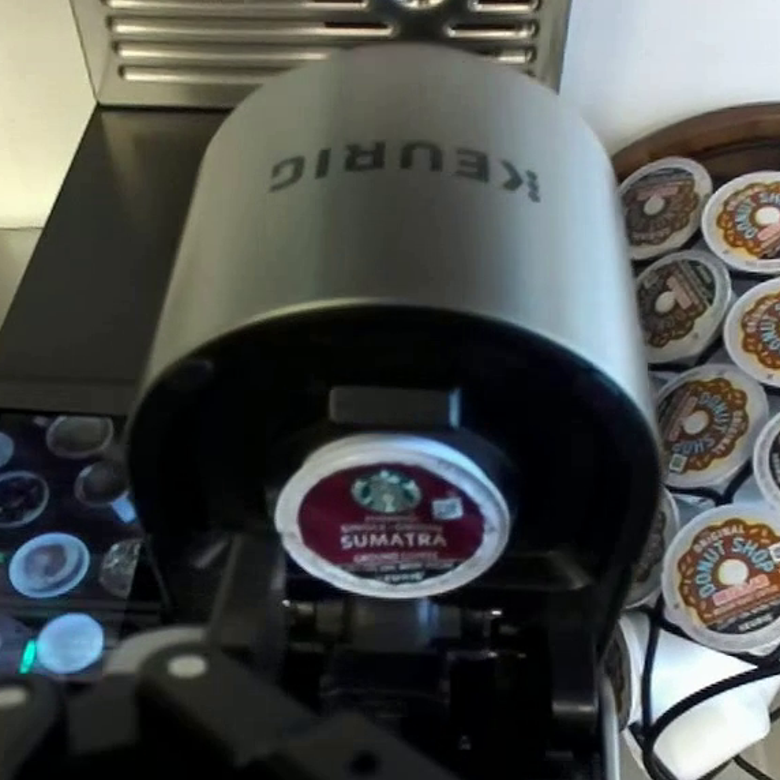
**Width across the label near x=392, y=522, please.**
The label near x=392, y=522 has a width of 4.1 cm.

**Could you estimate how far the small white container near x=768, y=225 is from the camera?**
Along the camera's viewing axis, the small white container near x=768, y=225 is 40.7 cm out.

